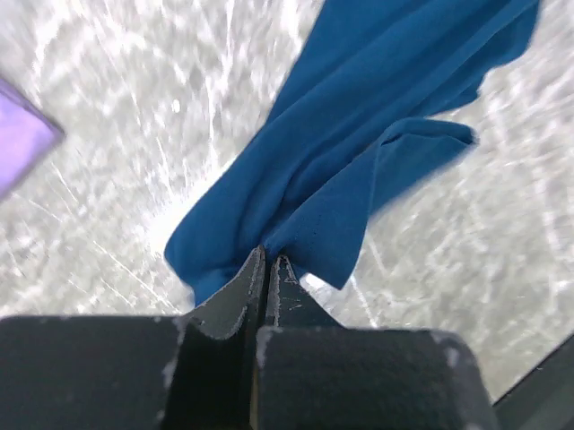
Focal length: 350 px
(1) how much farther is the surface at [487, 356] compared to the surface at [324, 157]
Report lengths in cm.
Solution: approx. 5.8 cm
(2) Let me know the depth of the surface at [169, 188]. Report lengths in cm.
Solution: approx. 31.8 cm
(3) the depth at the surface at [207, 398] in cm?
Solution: approx. 4.9 cm
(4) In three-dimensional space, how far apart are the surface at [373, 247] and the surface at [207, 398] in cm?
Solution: approx. 30.1 cm
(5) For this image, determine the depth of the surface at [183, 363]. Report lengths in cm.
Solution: approx. 3.8 cm
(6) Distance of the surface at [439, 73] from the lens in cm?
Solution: approx. 29.8 cm
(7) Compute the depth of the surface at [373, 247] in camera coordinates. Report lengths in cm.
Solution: approx. 33.5 cm
